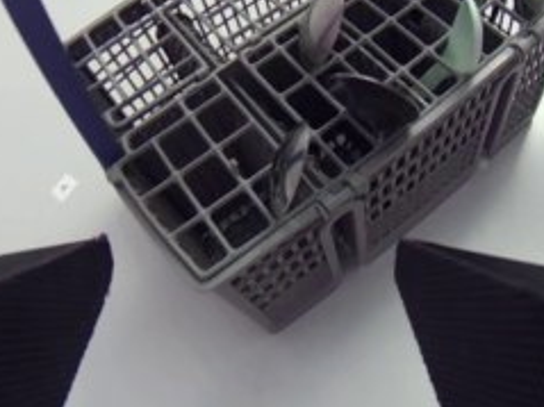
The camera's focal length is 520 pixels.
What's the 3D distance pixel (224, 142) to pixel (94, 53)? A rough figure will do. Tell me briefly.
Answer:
Just about 3 inches.
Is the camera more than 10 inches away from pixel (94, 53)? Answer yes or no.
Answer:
no
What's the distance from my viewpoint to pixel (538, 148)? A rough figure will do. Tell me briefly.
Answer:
Its depth is about 11 inches.
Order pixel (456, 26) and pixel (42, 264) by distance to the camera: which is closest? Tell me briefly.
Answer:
That would be pixel (42, 264).
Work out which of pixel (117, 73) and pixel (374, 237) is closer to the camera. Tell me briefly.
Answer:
Going with pixel (117, 73).
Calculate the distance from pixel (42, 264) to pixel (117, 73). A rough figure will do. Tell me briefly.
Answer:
Estimated: 6 inches.
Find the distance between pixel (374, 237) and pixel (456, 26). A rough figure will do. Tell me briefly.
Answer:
Just about 4 inches.
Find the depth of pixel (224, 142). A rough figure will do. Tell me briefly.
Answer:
Maybe 7 inches.
